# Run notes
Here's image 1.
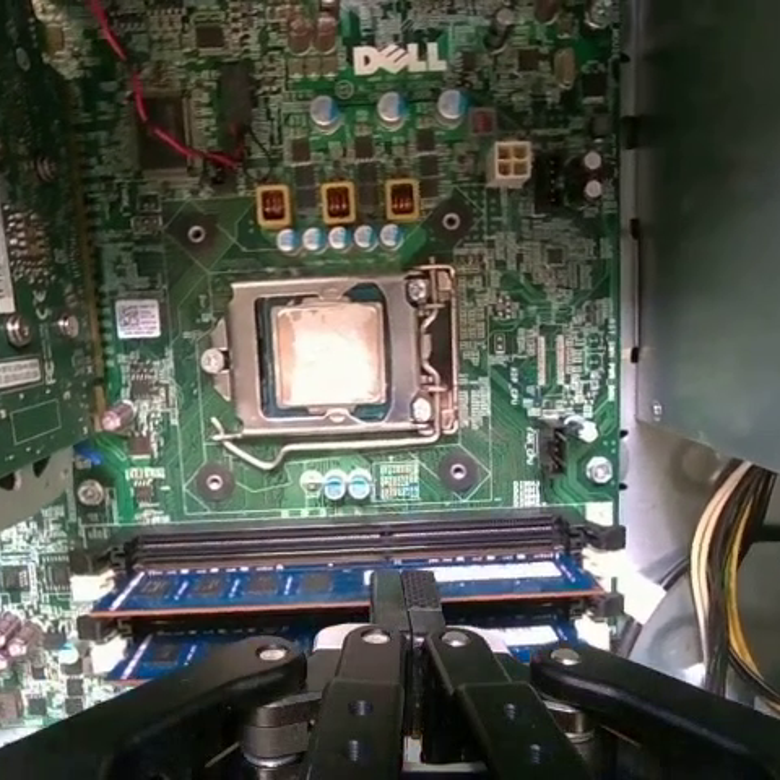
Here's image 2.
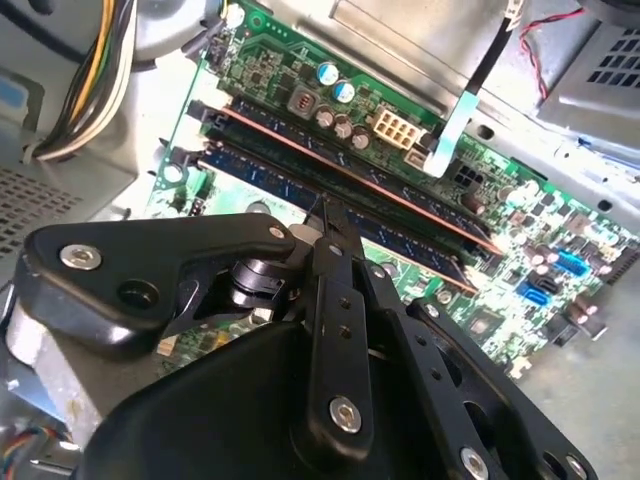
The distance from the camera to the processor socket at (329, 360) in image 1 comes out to nineteen centimetres.
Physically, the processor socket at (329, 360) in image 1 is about seven centimetres in length.
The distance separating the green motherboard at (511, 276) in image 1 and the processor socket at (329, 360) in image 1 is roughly six centimetres.
